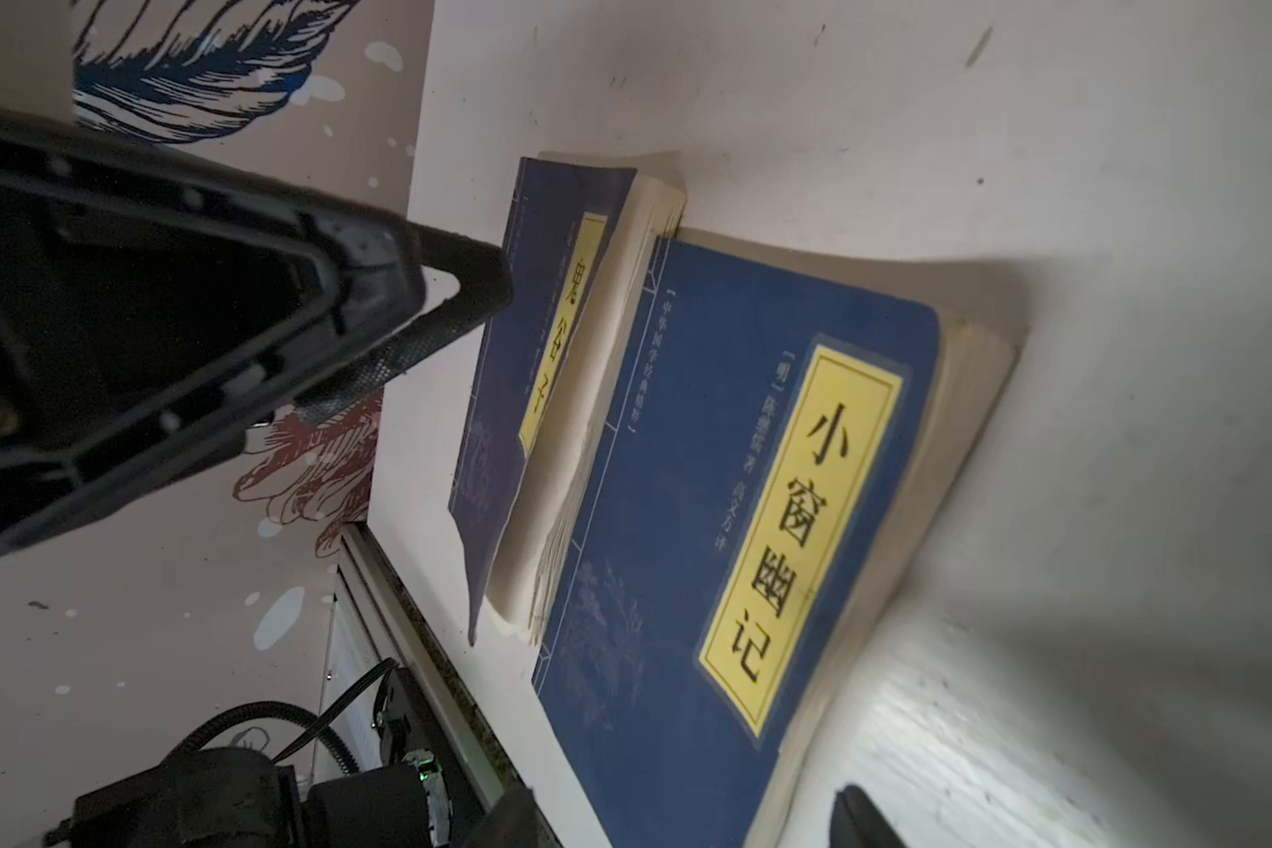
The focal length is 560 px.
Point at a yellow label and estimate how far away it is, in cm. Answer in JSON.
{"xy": [833, 436], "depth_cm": 13.5}
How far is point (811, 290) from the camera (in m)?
0.145
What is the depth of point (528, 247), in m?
0.266
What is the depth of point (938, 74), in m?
0.136
